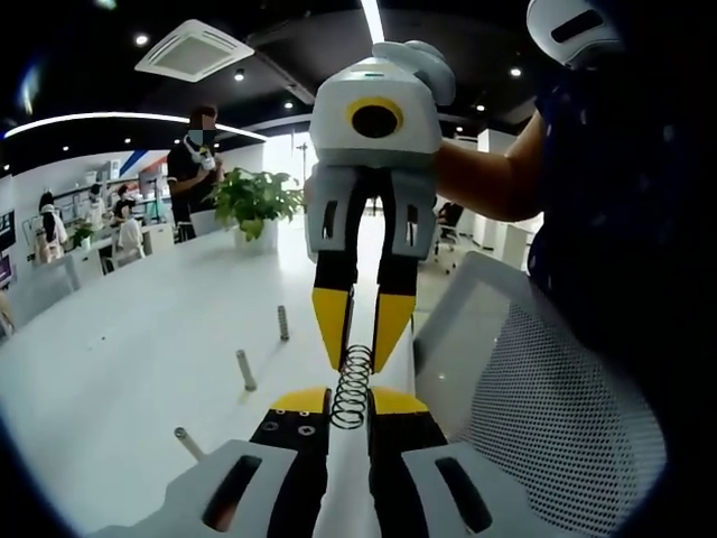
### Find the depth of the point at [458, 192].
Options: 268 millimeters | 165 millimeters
268 millimeters

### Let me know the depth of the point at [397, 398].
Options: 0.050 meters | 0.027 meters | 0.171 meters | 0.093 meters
0.093 meters

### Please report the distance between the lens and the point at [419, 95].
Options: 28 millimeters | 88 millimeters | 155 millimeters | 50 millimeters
88 millimeters

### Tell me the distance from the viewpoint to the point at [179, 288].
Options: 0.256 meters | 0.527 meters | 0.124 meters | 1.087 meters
0.527 meters

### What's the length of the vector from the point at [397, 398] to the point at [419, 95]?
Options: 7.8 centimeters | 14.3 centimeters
14.3 centimeters

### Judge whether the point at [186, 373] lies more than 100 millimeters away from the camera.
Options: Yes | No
Yes

